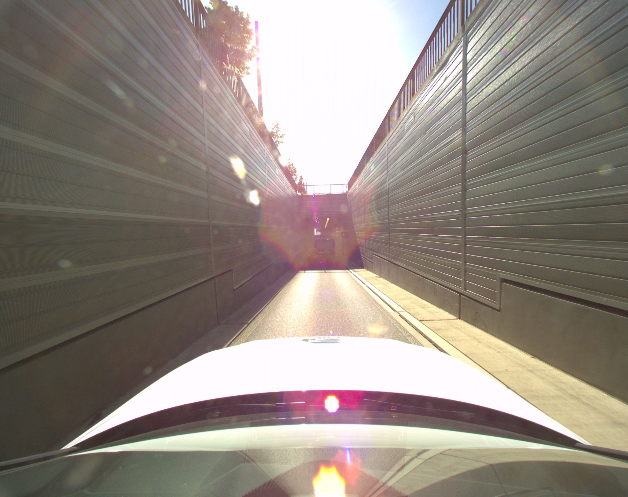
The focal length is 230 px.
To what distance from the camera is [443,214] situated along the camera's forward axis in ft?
17.0

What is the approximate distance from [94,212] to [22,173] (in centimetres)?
60

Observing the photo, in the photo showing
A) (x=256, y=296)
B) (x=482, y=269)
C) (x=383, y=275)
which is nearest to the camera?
(x=482, y=269)

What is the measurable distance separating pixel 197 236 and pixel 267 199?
577 centimetres

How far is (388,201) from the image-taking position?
30.7 feet

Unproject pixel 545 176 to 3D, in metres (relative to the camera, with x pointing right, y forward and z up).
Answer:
(2.74, 2.83, 0.84)

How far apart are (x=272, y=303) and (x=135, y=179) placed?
177 inches

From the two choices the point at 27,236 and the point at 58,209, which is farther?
the point at 58,209

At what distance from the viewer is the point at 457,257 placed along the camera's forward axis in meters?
4.73

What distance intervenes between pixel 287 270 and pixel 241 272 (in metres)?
8.24

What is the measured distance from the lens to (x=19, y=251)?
1652 mm

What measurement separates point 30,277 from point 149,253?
3.97ft

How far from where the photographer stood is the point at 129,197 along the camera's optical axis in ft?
8.62

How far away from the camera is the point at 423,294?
642 cm

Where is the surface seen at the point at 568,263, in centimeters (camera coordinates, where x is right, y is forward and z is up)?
(278, 261, -18)

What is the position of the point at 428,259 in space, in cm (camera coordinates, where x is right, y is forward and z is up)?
(284, 605, -32)

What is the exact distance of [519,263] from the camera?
3.25 meters

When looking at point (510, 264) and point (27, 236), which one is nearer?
point (27, 236)

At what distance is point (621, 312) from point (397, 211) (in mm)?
6348

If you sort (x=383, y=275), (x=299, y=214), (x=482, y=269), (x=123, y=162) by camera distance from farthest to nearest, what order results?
(x=299, y=214), (x=383, y=275), (x=482, y=269), (x=123, y=162)

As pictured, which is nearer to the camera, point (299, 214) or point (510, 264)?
point (510, 264)

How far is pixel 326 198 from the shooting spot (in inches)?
956

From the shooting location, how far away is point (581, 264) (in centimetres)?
247
